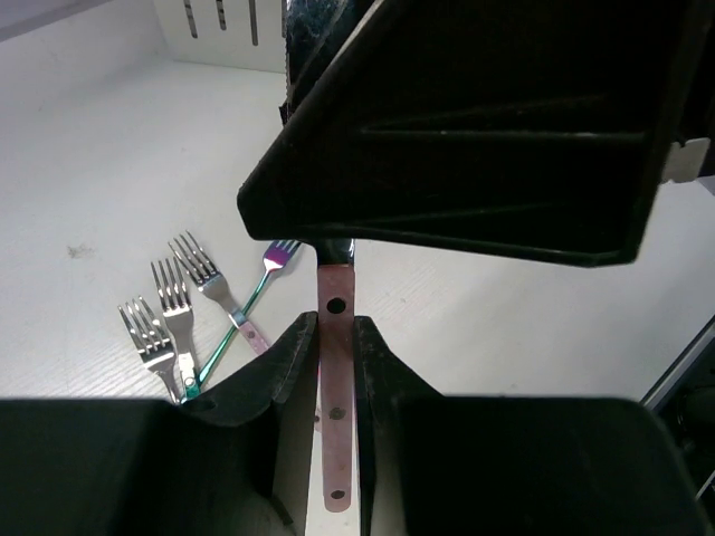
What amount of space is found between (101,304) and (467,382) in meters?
0.34

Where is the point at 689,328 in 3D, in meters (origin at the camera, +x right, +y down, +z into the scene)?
(0.359, 0.058, 0.460)

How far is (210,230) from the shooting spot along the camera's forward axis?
41.9 centimetres

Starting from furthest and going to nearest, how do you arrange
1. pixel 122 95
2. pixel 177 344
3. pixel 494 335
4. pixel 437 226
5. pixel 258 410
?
pixel 122 95
pixel 494 335
pixel 177 344
pixel 437 226
pixel 258 410

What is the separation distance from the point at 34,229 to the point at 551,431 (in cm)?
47.8

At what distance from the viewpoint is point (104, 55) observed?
0.47 m

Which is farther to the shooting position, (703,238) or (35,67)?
(703,238)

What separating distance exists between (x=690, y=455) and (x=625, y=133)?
46.7cm

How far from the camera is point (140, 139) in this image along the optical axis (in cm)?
44.1

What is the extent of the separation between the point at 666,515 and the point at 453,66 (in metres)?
0.07

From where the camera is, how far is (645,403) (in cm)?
42.1

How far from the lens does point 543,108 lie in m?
0.08

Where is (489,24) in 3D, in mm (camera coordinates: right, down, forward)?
(22, -40, 70)

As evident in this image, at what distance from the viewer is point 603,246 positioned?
8.0cm

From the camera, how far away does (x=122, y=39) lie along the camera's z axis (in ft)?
1.57

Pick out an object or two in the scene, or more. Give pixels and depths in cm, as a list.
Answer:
- knife (335, 380): 14.7 cm
- white container (218, 28): 43.7 cm
- forks (180, 296): 39.2 cm

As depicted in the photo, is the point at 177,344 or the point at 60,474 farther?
the point at 177,344

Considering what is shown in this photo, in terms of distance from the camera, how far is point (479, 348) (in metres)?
0.42
